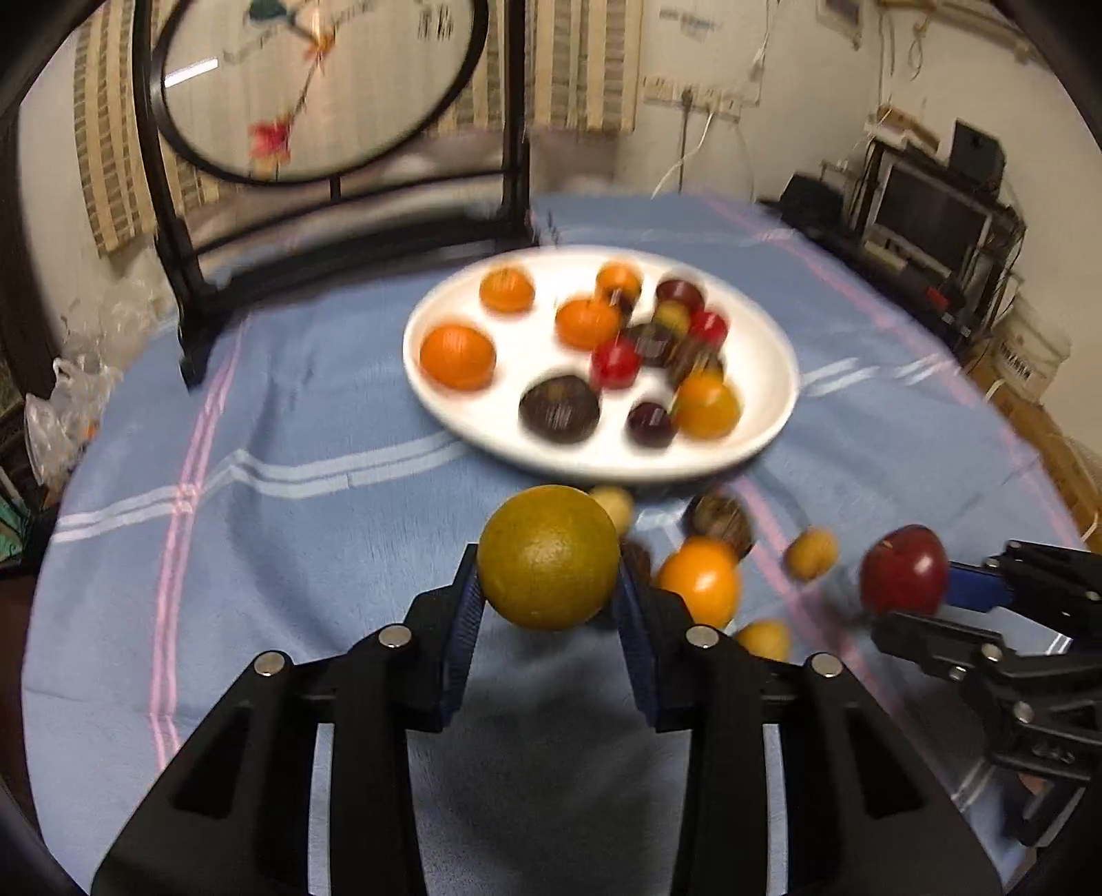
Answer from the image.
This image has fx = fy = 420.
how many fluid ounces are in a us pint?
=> 16 fluid ounces
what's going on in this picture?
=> a black gripper holds a greenish-yellow citrus fruit above a blue cloth, with a white plate of mixed fruit behind it and another gripper holding a red fruit on the right.
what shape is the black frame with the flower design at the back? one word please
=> oval
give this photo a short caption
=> two grippers sorting fruit near a white plate.
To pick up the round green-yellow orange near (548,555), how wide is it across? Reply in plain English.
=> The round green-yellow orange near (548,555): about 0.036 meters.
